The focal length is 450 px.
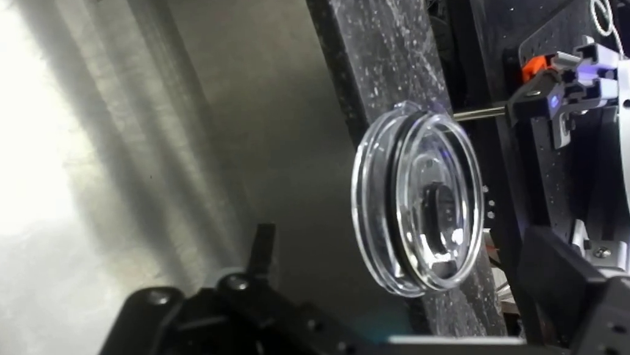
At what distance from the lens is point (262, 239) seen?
0.141 m

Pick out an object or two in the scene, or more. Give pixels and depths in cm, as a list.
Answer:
- lid (417,203): 18.8 cm

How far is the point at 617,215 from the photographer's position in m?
0.473

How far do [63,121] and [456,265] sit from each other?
202 mm

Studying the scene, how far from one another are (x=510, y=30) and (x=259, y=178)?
263 millimetres

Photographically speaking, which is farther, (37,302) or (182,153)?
(182,153)

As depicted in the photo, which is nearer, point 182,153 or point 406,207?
point 406,207

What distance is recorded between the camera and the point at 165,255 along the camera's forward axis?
26.1 cm

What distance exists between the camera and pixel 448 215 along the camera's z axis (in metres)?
0.199

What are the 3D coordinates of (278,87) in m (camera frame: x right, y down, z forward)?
(-0.017, -0.043, 0.216)

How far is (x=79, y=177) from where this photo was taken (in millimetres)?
229

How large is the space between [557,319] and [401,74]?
0.425 ft

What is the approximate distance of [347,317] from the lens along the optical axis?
25.8 centimetres

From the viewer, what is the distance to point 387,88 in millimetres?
207

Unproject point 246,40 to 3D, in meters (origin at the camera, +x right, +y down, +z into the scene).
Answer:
(-0.033, -0.066, 0.217)

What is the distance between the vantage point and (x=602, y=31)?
611mm

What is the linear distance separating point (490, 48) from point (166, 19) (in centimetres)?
23.6
